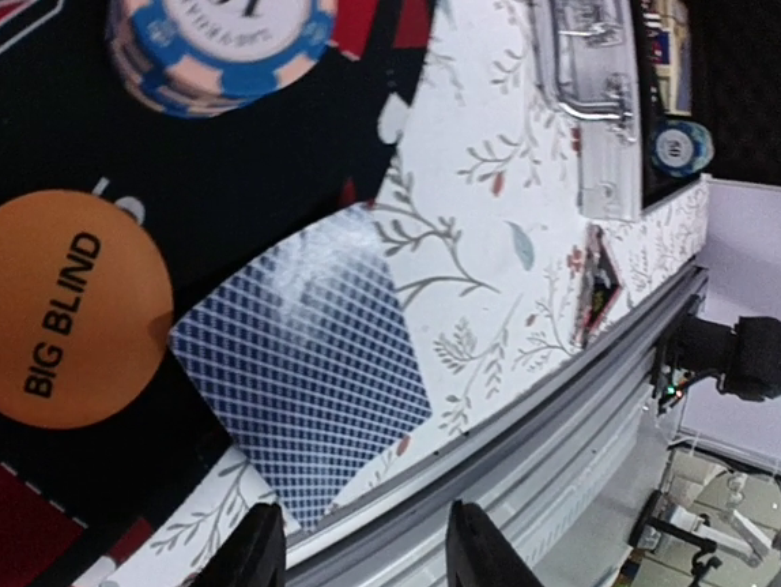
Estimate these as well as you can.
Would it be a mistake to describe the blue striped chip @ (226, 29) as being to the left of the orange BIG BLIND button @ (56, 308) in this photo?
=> Yes
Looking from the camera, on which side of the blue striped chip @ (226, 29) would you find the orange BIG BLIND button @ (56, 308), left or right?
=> Left
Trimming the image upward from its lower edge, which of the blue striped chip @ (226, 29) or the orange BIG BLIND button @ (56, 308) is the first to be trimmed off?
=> The orange BIG BLIND button
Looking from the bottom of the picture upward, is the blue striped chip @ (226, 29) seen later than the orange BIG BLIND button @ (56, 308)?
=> Yes
